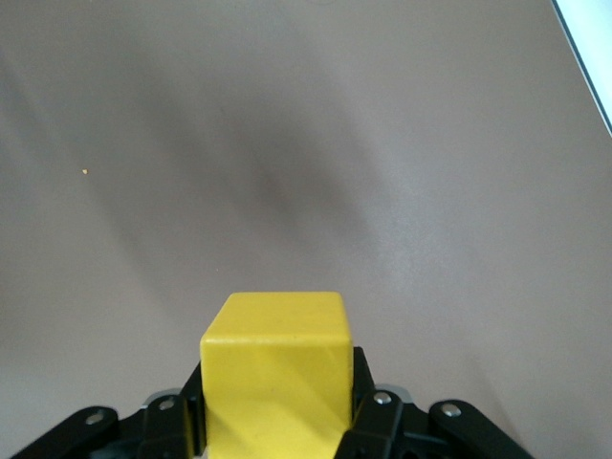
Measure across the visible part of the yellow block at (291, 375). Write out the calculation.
Physical span ≈ 5.0 cm
Edges: (202, 375), (352, 375)
Span in the image = 352 − 202 = 150 px
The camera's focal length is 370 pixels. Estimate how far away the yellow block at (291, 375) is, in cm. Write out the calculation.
Depth = focal length × physical span / span in the image = 370 × 5.0 / 150 = 12.3 cm
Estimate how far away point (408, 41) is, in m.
0.35
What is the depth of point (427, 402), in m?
0.40
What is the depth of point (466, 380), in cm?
38.8
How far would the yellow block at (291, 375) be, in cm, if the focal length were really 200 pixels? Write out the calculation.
Depth = focal length × physical span / span in the image = 200 × 5.0 / 150 = 6.7 cm
